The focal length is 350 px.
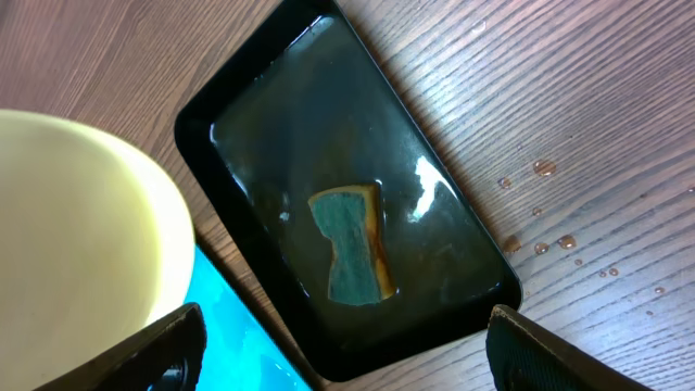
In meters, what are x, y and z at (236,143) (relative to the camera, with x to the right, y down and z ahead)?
(-0.102, -0.047, 0.332)

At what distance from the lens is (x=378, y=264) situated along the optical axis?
287mm

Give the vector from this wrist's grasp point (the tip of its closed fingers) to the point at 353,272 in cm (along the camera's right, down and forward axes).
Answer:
(0.8, 2.9, 19.5)

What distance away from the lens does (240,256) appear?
36.3 cm

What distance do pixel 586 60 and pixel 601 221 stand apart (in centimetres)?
10.5

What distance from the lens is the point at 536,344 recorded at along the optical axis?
0.233 feet

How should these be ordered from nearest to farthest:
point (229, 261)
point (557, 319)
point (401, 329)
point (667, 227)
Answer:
point (667, 227) < point (557, 319) < point (401, 329) < point (229, 261)

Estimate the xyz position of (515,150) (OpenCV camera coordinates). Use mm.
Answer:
(119, -31, 245)

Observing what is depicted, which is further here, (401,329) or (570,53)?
(401,329)

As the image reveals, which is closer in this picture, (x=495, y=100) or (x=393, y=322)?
(x=495, y=100)

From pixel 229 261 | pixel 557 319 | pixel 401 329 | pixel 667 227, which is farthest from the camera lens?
pixel 229 261

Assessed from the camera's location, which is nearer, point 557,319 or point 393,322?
point 557,319

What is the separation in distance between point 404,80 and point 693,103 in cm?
17.3

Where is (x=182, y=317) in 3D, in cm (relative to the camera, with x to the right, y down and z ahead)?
(-3.9, 3.0, 8.4)

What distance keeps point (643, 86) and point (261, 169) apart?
11.28 inches

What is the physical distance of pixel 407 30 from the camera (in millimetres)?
258

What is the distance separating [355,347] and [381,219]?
0.126 m

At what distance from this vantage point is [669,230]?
219 mm

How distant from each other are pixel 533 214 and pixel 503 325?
188 mm

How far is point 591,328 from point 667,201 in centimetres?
9.9

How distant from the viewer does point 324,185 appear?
30.6 centimetres

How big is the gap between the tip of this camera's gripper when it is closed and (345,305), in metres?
0.234

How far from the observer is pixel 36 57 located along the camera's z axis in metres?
0.429

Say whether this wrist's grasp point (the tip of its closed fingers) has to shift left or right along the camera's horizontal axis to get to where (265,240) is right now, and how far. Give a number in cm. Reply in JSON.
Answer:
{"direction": "left", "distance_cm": 7.4}

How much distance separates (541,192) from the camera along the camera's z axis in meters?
0.243

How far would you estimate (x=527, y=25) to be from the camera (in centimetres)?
22.9

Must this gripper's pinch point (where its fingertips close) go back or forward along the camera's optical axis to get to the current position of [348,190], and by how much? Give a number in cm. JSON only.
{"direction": "forward", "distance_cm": 18.5}
